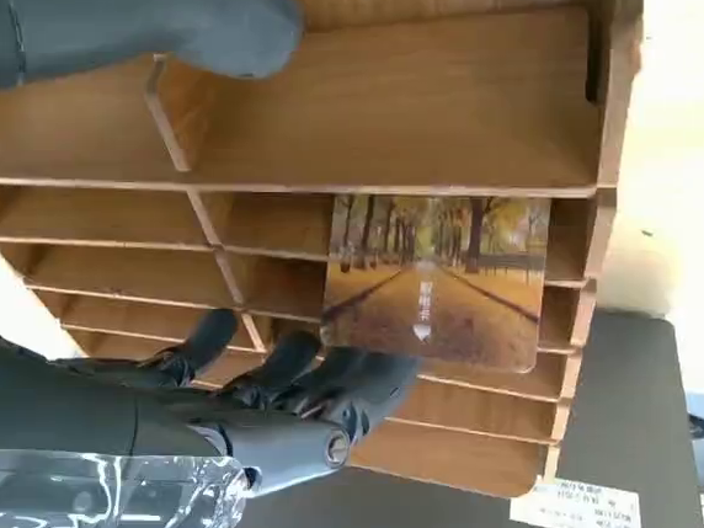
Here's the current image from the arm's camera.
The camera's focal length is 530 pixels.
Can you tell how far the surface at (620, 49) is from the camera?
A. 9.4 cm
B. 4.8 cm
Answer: A
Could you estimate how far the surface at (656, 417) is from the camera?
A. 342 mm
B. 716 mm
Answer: A
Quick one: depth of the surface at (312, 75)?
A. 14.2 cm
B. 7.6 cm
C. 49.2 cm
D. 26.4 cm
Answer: A
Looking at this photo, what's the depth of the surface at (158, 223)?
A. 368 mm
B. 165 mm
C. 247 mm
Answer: B
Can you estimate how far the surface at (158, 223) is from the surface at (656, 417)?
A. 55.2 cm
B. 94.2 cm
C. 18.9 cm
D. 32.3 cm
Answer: D
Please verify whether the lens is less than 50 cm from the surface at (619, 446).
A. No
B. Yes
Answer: B
